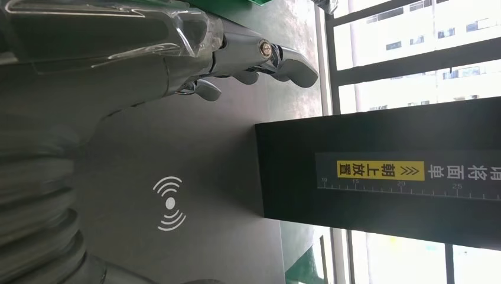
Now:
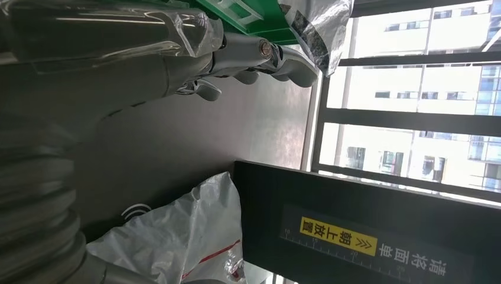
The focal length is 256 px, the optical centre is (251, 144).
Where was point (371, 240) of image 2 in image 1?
[417, 165]
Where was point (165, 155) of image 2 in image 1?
[182, 125]
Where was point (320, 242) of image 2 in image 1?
[362, 182]
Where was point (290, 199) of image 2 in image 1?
[320, 146]
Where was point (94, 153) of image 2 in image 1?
[110, 128]
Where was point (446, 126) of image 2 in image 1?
[471, 56]
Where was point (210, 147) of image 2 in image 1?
[226, 114]
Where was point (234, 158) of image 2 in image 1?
[253, 122]
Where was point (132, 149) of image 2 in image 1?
[148, 122]
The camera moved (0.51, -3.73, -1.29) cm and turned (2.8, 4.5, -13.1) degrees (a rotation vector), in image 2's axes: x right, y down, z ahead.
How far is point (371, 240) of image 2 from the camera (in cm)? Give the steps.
In image 1: (417, 165)
Lens distortion: small
Corrected for the turn = (417, 165) rotated by (-2.8, -4.5, 13.1) degrees = (381, 210)
Disparity in y = 210 − 240 = -30 px
Pixels from centre = 210 − 144 = 66 px
Depth = (focal length × move down − pixels from centre × move ahead) / disparity = (256 × (-3.73) − 66 × (-1.29)) / (-30) = (-954.88 − (-85.14)) / (-30) = -869.74 / (-30) = 29.0 cm
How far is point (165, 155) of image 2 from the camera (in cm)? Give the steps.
In image 1: (182, 125)
Lens distortion: small
Corrected for the turn = (182, 125) rotated by (-2.8, -4.5, 13.1) degrees = (165, 119)
Disparity in y = 119 − 155 = -36 px
Pixels from centre = 119 − 144 = -25 px
Depth = (focal length × move down − pixels from centre × move ahead) / disparity = (256 × (-3.73) − (-25) × (-1.29)) / (-36) = (-954.88 − 32.25) / (-36) = -987.13 / (-36) = 27.4 cm
